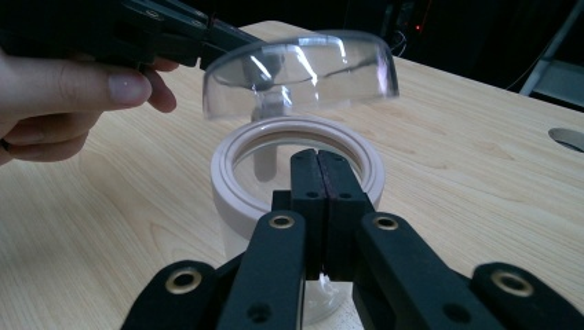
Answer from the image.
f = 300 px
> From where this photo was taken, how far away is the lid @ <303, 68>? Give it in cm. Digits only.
13.2
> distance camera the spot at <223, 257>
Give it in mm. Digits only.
201
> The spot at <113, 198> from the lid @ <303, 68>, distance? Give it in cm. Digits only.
19.4
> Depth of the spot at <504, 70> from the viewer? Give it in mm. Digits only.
1463
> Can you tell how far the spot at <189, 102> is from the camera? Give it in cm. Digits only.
35.9
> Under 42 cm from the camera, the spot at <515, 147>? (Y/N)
Y
